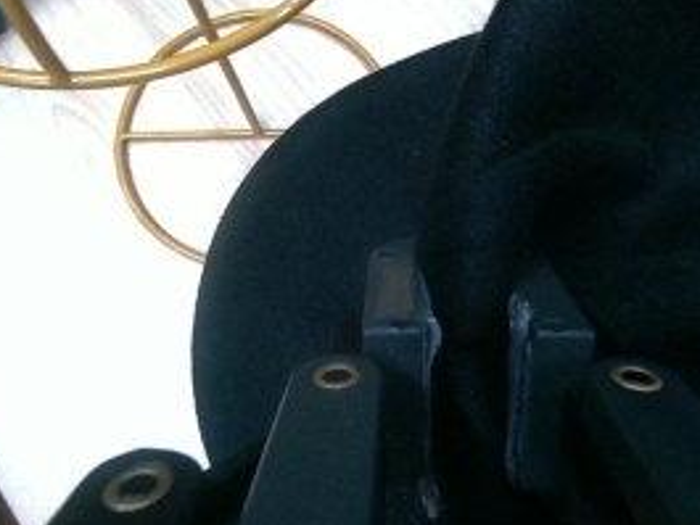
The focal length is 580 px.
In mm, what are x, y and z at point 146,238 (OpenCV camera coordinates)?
(-111, -13, 325)

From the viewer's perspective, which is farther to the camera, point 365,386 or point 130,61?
point 130,61

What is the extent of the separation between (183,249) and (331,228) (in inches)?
6.91

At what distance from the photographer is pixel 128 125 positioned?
0.339m

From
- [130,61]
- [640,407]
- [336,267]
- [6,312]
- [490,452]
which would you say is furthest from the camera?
[130,61]

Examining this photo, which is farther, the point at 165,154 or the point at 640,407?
the point at 165,154

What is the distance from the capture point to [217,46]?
14.5cm

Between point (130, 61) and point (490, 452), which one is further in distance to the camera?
point (130, 61)

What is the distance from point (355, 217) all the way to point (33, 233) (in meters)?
0.241

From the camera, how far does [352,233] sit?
0.164m

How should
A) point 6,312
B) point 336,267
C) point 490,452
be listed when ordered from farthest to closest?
point 6,312 → point 336,267 → point 490,452

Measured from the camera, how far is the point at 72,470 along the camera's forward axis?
0.299 meters

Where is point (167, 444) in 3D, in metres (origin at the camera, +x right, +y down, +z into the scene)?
(-0.092, 0.093, 0.299)

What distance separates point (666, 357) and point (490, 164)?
2.30 inches

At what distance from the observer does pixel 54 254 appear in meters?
0.327

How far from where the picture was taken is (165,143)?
33.7cm

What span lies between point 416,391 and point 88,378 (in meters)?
0.272

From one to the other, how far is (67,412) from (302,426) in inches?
11.18

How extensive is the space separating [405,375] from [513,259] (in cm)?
2.7

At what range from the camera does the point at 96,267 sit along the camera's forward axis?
323 millimetres

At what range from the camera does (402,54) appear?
34.2cm

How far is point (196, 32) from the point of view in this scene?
0.349 meters

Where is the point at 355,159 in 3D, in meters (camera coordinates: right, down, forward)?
(0.002, -0.030, 0.170)
